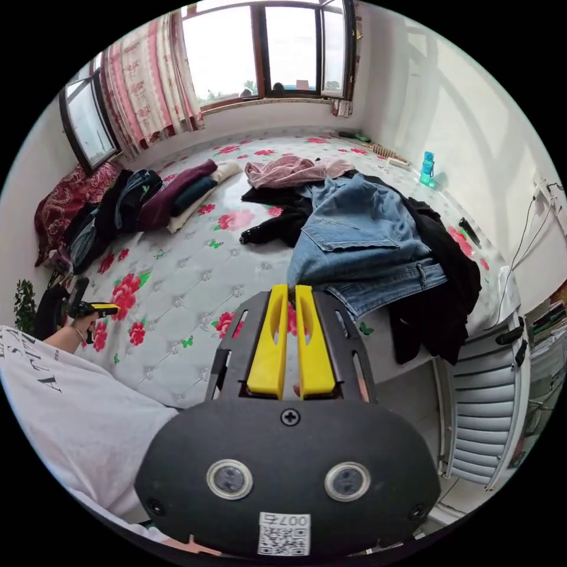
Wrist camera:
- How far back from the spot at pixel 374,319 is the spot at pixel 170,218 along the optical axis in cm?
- The spot at pixel 170,218 sits 18.5cm further back.
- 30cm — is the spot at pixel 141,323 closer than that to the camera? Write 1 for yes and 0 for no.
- 0
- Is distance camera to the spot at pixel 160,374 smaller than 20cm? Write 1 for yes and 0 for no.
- 0
